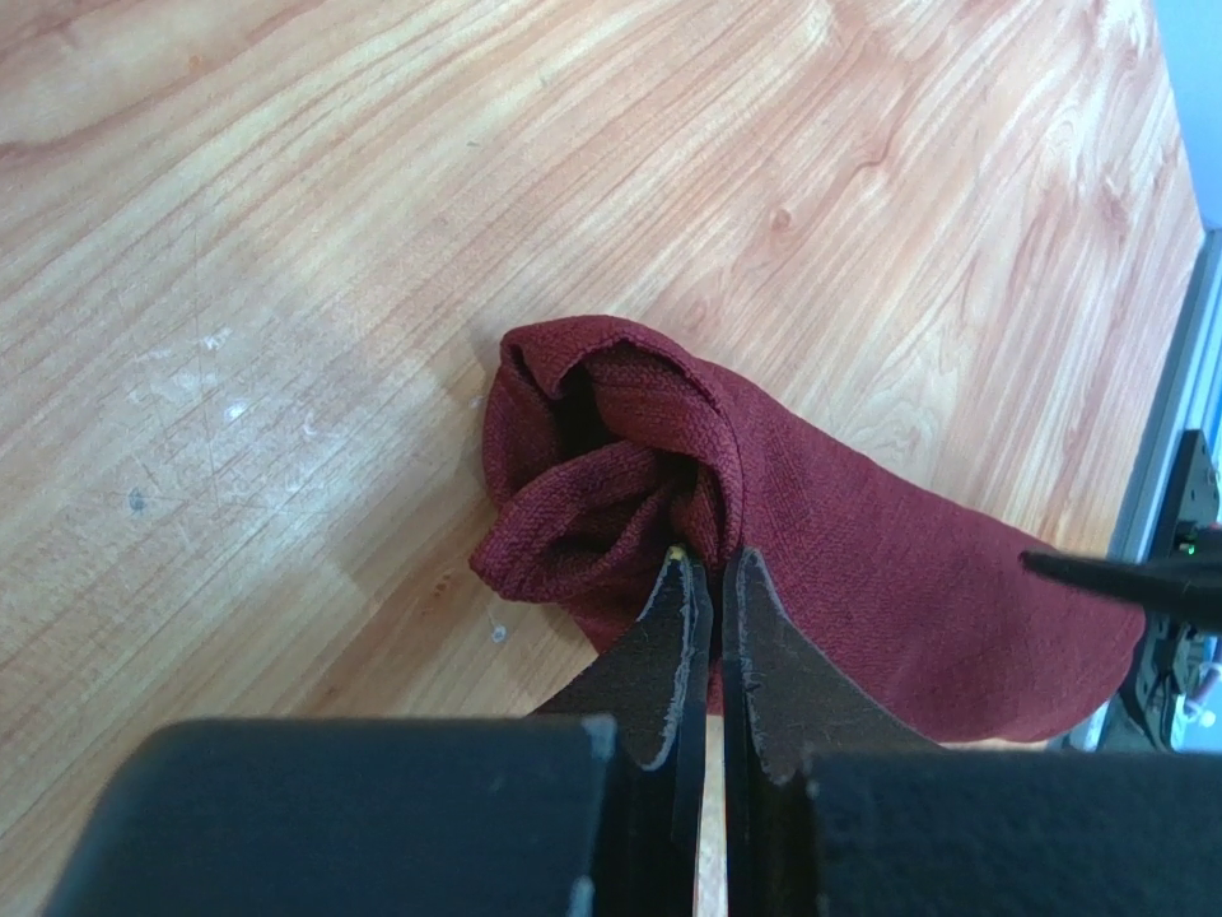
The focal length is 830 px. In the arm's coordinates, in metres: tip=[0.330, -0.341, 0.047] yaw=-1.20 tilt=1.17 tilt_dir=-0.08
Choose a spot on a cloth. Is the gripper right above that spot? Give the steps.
Cloth: at (651, 456)
Going straight down, the gripper lands at: (590, 566)
Error right in the image ≈ -0.013 m, after correcting for the viewing angle (in raw pixels, the point is right of the landing spot)
Error up in the image ≈ 0.020 m
Image right, in the arm's axes = (cos(yaw), sin(yaw)) = (cos(-1.20), sin(-1.20)) = (0.362, -0.932)
Image up, in the arm's axes = (-sin(yaw), cos(yaw)) = (0.932, 0.362)
Move = error right * image right + error up * image up = -0.013 * (0.362, -0.932) + 0.020 * (0.932, 0.362) = (0.014, 0.019) m
New position = tip + move = (0.330, -0.341) + (0.014, 0.019) = (0.344, -0.322) m
Distance to move = sqrt(0.014^2 + 0.019^2) = 0.024 m
Lined up (within 0.02 m)? 0.024 >= 0.02, so no
